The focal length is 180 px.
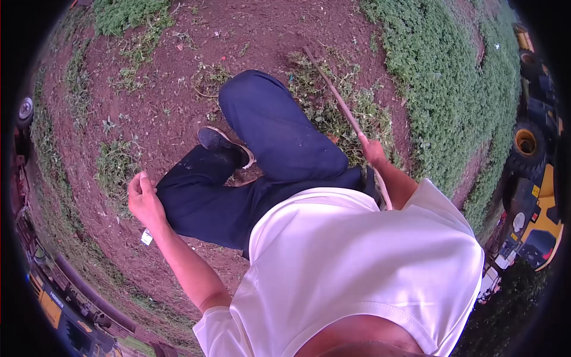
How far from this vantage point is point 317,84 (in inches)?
25.96

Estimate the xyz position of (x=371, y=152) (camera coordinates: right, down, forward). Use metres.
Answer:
(0.270, -0.082, 0.560)

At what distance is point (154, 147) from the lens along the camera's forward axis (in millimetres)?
693

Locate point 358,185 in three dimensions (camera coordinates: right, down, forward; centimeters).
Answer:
(18.0, 2.3, 45.4)

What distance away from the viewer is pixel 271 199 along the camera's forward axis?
412 mm

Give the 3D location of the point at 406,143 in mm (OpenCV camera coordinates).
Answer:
(700, -198, 925)

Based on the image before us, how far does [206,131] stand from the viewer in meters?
0.67

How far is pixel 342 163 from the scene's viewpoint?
0.42 meters

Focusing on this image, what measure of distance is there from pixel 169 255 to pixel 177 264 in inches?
1.10

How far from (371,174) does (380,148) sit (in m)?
0.16

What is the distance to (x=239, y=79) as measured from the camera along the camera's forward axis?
0.31 metres

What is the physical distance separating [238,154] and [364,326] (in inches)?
26.19

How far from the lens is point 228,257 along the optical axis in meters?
1.07

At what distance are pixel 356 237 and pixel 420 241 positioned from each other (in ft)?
0.28

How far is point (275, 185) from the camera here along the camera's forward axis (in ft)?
1.47

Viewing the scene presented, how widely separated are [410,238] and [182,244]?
0.41 metres

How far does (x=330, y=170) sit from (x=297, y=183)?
0.272 ft

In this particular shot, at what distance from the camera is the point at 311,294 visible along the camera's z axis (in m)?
0.17
